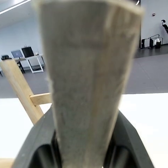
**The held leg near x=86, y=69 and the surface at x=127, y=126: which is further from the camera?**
The surface at x=127, y=126

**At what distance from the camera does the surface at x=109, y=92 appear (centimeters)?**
4.8 centimeters

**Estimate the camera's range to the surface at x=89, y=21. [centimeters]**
3.9 centimeters

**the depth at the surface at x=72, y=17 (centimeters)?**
3.9 centimeters

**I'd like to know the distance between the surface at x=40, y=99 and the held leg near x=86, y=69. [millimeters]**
216 millimeters

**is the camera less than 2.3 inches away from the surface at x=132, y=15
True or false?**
True

